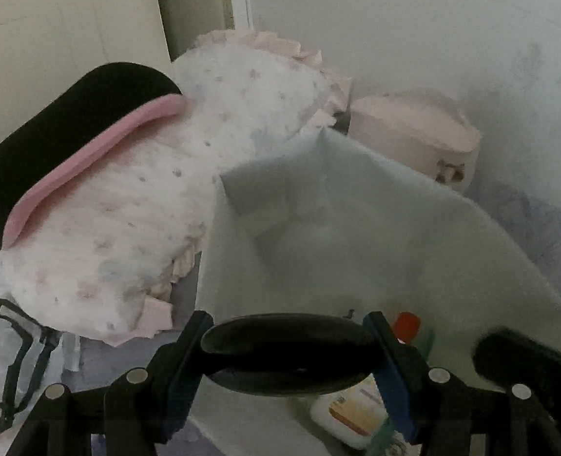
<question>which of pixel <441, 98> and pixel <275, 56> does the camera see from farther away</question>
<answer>Looks like pixel <275, 56>.</answer>
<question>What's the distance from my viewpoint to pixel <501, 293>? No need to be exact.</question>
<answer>That's 0.17 meters.</answer>
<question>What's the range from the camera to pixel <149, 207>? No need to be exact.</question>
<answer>Pixel <149, 207> sits about 0.34 meters away.</answer>
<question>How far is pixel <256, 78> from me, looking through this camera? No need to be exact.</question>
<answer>It's roughly 0.47 meters from the lens.</answer>
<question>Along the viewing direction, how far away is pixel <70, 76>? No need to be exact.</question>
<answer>Somewhere near 0.40 meters.</answer>
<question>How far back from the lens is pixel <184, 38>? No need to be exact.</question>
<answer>0.62 meters from the camera.</answer>
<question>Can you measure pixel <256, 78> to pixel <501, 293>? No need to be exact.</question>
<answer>~0.47 meters</answer>
